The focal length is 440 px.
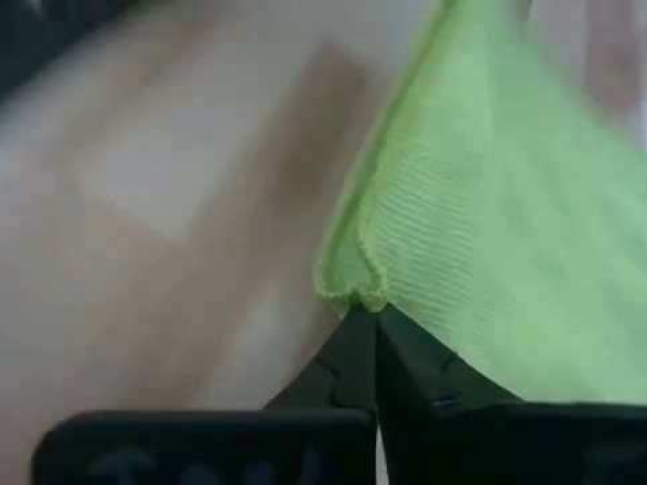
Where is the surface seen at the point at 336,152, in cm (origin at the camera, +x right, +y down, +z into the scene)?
(0.5, -3.2, 15.5)

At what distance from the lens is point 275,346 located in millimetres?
117

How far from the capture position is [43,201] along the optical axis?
0.361ft

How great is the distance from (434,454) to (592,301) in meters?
0.149

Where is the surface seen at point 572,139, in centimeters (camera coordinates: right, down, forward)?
(12.7, -5.3, 22.3)

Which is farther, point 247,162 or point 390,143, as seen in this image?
point 390,143

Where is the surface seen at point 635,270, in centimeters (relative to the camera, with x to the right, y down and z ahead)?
(14.3, 1.3, 19.8)

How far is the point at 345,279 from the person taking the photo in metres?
0.131

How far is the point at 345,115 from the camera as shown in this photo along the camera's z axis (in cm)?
16.6

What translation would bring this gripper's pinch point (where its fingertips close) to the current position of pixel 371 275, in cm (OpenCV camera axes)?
(0.4, -0.9, 2.2)

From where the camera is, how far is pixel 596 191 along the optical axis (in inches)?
8.36

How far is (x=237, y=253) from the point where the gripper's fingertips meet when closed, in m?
0.041

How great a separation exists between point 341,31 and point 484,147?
7.9 centimetres

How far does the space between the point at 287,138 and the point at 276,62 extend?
3.5cm

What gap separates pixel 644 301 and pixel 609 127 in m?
0.106

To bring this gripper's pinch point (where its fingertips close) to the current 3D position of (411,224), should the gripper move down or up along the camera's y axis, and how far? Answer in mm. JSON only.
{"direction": "up", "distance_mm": 25}

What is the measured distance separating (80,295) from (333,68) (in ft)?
0.411

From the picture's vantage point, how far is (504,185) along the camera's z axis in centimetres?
18.7

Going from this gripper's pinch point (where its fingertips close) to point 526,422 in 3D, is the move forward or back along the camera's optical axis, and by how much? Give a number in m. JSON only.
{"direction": "back", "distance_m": 0.068}

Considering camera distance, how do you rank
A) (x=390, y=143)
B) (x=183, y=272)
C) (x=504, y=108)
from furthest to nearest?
(x=504, y=108), (x=390, y=143), (x=183, y=272)

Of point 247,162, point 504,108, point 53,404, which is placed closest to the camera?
point 53,404

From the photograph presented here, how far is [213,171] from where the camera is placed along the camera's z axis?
0.133m

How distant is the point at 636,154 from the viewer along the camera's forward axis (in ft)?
0.797

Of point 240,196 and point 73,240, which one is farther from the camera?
point 240,196

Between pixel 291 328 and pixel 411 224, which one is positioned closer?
pixel 291 328

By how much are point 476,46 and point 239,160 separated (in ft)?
0.456

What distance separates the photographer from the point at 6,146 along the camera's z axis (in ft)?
0.368
